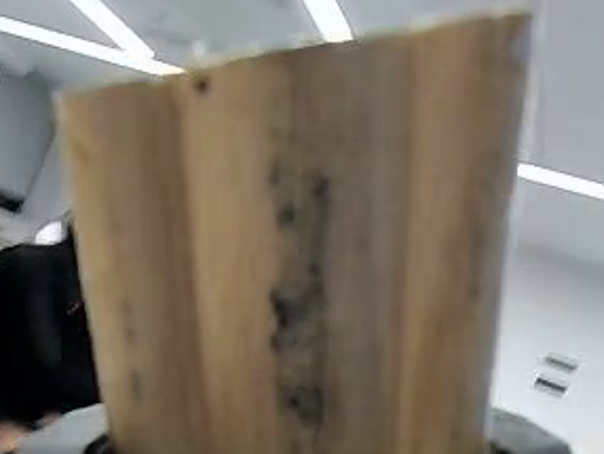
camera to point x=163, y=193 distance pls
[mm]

Somewhere near 64 millimeters.

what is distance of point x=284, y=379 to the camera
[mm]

Roughly 65 millimeters.

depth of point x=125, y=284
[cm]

That's 6.6 centimeters.

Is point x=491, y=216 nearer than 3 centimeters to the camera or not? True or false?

False.

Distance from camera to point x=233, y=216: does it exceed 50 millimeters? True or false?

True.

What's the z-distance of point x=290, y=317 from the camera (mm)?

Close to 64 millimeters.

